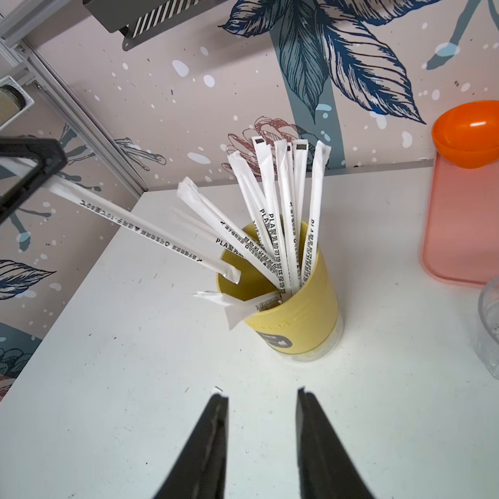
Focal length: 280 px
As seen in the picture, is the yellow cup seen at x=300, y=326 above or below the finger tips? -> above
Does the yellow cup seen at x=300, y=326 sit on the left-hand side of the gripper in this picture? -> no
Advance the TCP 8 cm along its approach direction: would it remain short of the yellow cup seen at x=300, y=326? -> yes
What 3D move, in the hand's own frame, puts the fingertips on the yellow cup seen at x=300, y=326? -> right: 4.1 cm, down: 10.8 cm, forward: 16.0 cm
